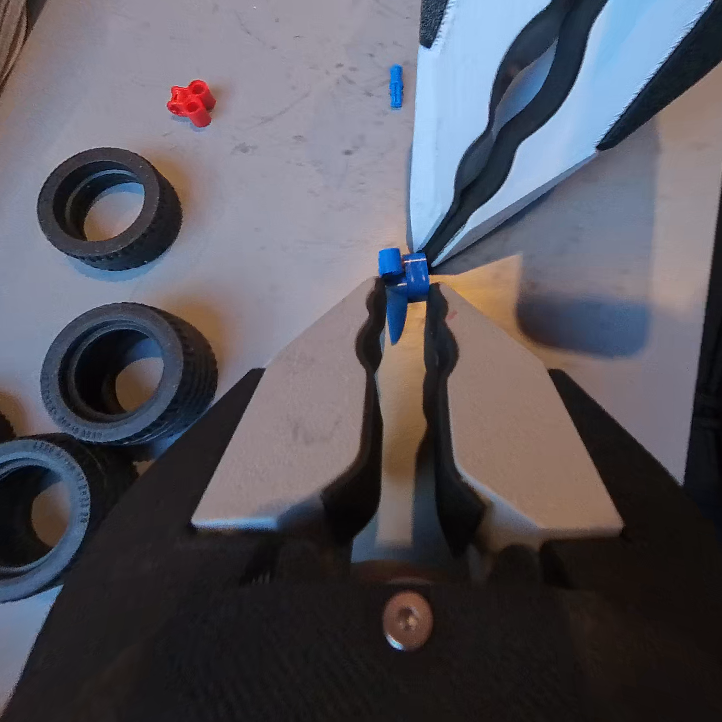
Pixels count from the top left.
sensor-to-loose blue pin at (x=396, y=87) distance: 15.9 cm
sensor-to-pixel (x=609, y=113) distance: 10.5 cm
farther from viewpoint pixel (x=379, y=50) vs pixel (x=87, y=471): Pixel (x=379, y=50)
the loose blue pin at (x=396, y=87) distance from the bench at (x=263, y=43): 6.2 cm
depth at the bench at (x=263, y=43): 17.4 cm
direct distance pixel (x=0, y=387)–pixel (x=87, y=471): 5.9 cm
